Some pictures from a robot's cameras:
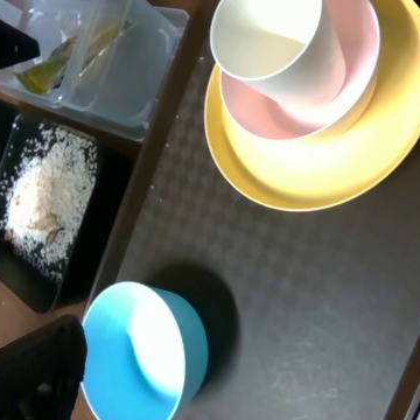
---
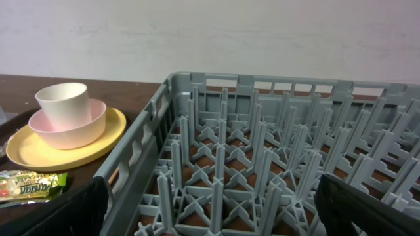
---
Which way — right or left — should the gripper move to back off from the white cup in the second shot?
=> Right
